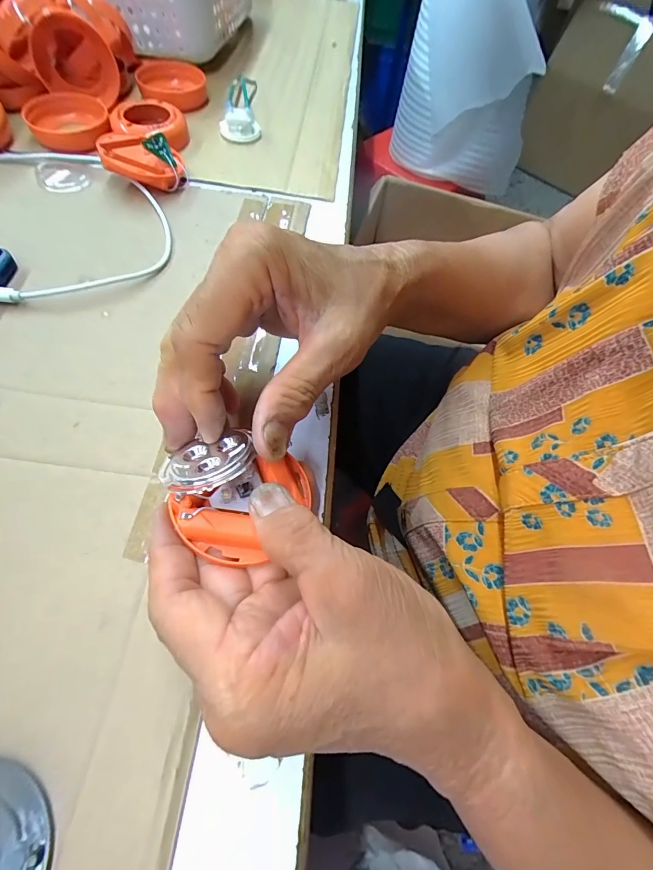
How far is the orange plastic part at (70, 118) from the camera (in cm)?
33.7
